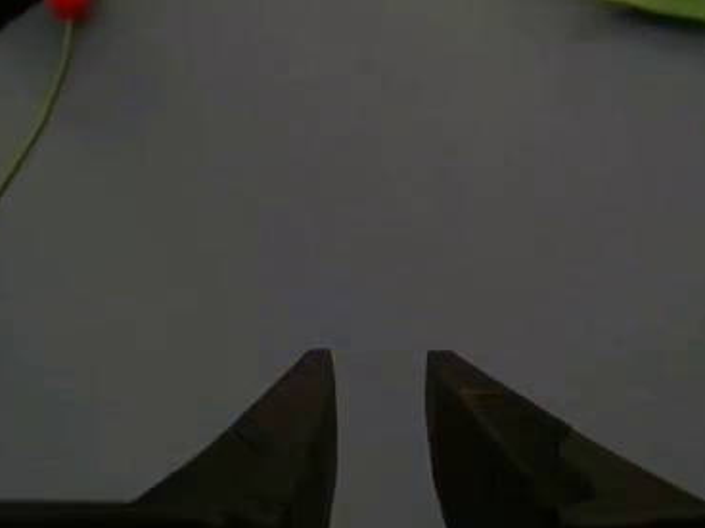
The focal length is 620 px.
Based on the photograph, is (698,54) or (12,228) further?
(12,228)

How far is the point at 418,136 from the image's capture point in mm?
367

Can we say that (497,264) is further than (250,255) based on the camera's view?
No

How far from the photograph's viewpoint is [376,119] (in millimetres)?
380

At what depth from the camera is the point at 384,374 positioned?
1.003 feet

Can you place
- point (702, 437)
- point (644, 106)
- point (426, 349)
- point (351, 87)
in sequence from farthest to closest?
point (351, 87)
point (644, 106)
point (426, 349)
point (702, 437)

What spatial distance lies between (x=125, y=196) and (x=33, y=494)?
0.187 m

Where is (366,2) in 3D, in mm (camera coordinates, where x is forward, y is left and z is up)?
(430, -9, 180)

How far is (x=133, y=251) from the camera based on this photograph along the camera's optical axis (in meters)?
0.378

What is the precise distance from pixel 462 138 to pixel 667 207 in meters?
0.112

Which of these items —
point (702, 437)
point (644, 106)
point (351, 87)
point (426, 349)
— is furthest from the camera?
point (351, 87)

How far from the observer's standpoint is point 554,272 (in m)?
0.310

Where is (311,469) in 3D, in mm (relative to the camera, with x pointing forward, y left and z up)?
(69, 5, -23)

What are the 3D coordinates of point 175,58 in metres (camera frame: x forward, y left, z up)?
(0.452, 0.130, 0.151)

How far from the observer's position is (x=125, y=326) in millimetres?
354

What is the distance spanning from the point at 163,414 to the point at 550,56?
299 mm

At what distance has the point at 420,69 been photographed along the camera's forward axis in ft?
1.281

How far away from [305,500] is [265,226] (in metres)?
0.304

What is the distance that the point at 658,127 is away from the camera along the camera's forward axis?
1.095 ft

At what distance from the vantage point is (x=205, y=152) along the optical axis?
40.1cm

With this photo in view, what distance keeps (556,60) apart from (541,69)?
11 mm

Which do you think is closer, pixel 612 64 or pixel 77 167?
pixel 612 64

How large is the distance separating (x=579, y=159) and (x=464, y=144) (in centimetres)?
6.2
